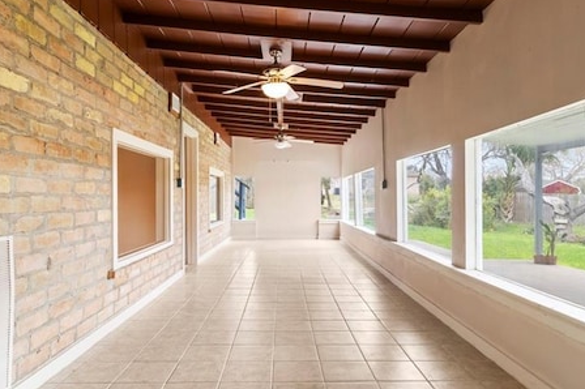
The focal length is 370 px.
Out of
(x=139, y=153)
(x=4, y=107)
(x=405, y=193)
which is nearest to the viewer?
(x=4, y=107)

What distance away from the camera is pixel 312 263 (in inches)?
283

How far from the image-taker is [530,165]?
9.52ft

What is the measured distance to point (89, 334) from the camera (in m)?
3.08

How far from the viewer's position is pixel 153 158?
5125 millimetres

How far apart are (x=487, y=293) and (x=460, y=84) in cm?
194

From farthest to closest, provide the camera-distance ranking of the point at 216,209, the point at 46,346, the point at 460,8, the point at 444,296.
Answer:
the point at 216,209 > the point at 444,296 > the point at 460,8 > the point at 46,346

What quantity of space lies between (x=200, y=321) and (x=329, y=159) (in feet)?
26.4

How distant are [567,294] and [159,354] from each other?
9.89ft

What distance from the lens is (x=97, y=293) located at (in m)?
3.21

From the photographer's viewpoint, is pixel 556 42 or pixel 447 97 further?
pixel 447 97

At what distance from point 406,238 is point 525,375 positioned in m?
3.10

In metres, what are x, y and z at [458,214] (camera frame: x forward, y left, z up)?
(3.66, -1.63, -0.20)

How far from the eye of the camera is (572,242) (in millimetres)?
2534

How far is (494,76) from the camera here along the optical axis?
9.94ft

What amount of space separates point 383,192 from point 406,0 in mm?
3739

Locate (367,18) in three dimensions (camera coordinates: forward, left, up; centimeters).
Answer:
(343, -70, 164)

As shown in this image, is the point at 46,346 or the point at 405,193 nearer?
the point at 46,346

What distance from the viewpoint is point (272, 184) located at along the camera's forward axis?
11176 mm

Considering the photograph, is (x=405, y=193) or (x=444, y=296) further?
(x=405, y=193)

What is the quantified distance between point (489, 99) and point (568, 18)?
90 cm

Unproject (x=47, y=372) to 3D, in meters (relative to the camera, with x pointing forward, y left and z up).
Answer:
(2.56, 1.69, -1.23)

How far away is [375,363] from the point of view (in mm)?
2889
